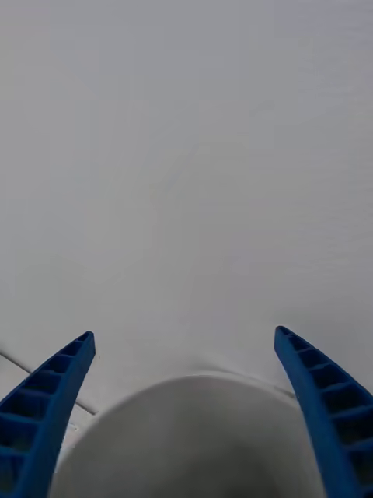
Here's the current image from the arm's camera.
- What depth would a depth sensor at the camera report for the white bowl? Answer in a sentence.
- It's 0.269 m away.
